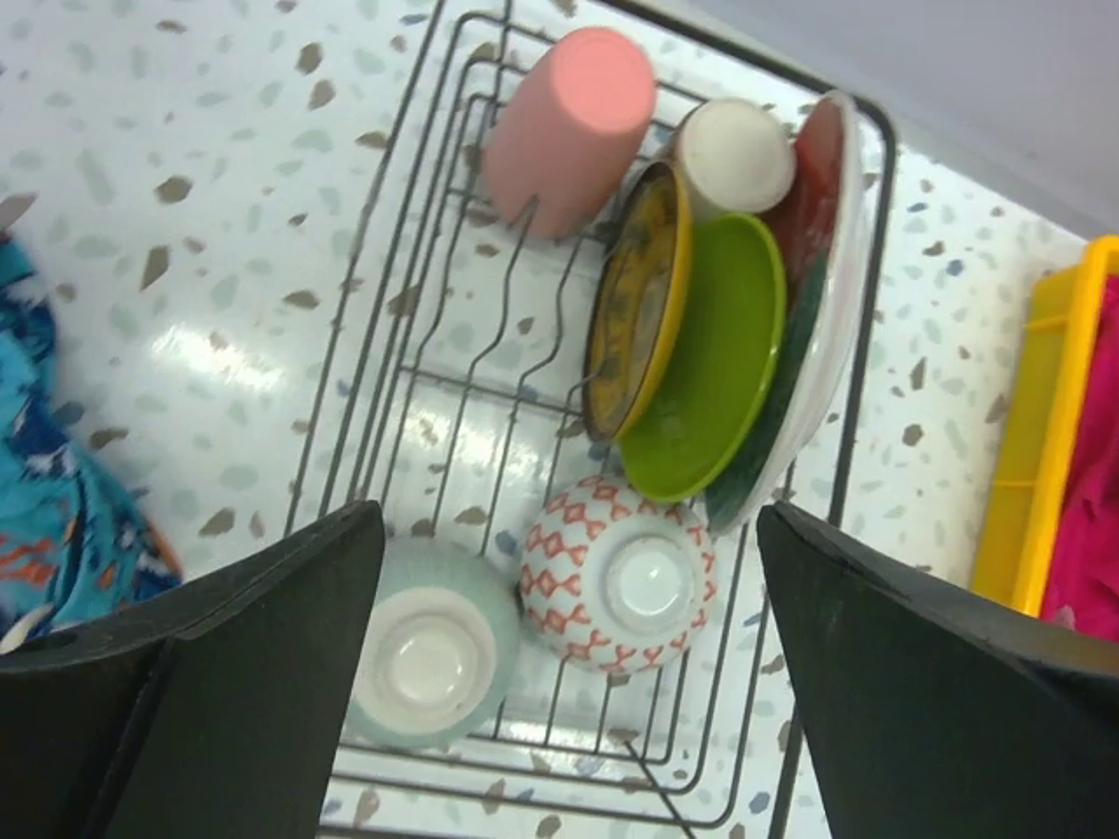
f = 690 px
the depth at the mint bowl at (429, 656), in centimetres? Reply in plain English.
The distance between the lens and the mint bowl at (429, 656) is 32.6 cm.
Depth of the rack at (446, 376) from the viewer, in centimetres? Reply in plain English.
The rack at (446, 376) has a depth from the camera of 41.6 cm.
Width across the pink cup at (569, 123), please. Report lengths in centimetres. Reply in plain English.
Measured across, the pink cup at (569, 123) comes to 6.9 cm.
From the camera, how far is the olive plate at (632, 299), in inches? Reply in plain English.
From the lens, the olive plate at (632, 299) is about 14.6 in away.
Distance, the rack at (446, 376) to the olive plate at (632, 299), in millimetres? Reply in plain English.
Straight-line distance, the rack at (446, 376) to the olive plate at (632, 299): 123 mm.
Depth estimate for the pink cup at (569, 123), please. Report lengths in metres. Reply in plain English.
The camera sees the pink cup at (569, 123) at a depth of 0.320 m.
